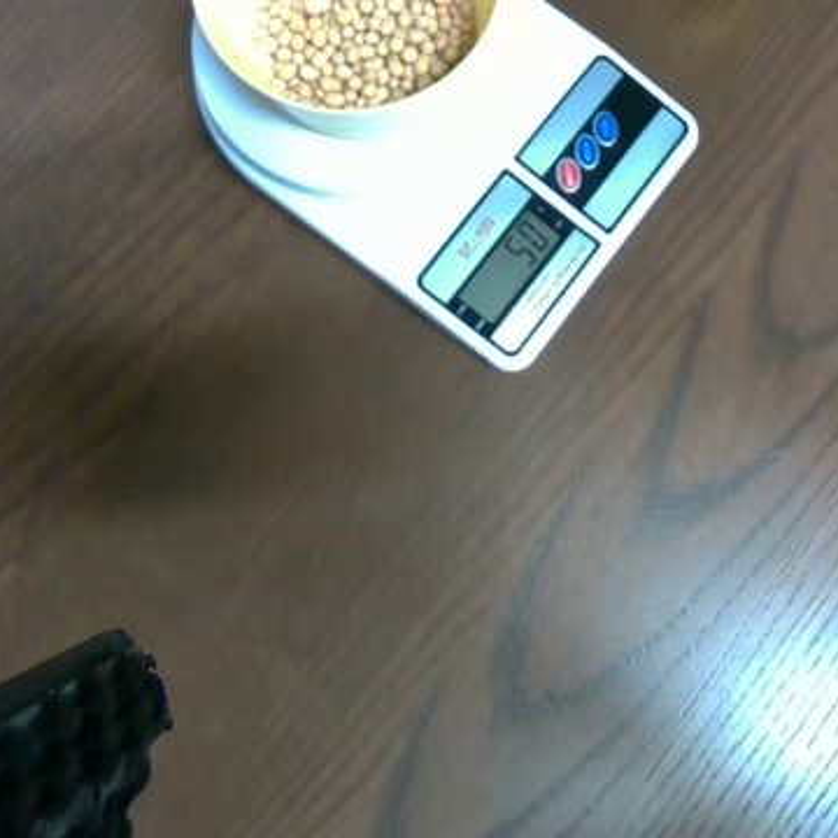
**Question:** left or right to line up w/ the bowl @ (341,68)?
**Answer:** left

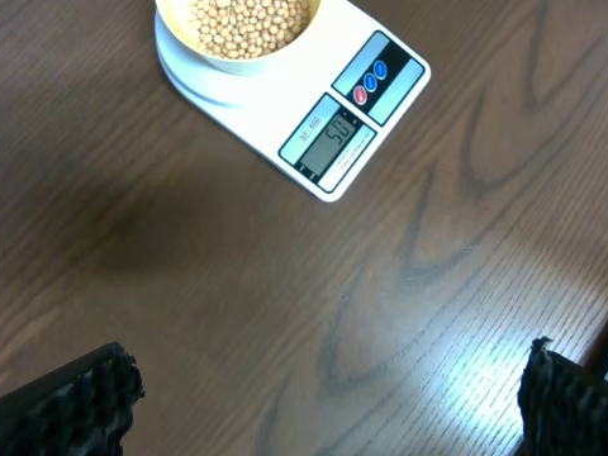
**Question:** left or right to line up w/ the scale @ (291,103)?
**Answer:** left

